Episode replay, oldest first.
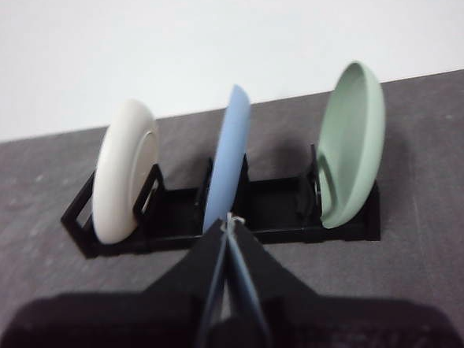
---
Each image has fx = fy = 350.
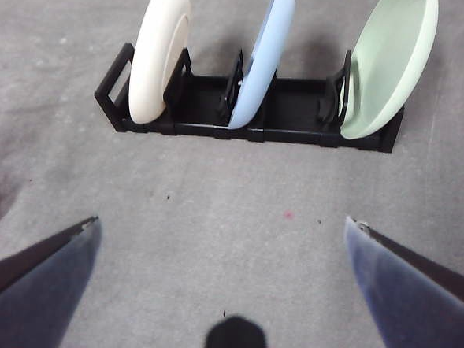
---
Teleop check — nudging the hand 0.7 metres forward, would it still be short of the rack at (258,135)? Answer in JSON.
{"result": false}
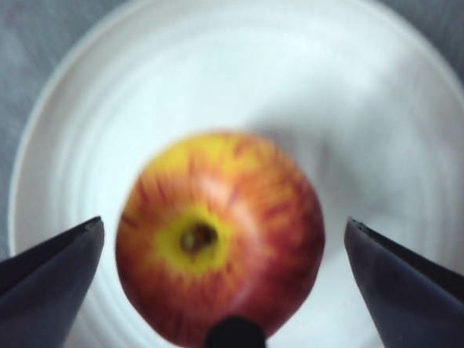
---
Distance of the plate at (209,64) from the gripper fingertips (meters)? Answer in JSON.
{"result_m": 0.077}
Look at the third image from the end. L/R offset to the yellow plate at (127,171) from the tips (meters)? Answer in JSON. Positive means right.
{"right_m": -0.121}
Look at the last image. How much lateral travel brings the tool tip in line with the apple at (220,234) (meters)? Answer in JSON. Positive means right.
{"right_m": -0.003}
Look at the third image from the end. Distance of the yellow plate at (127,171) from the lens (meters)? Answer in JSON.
{"result_m": 0.414}
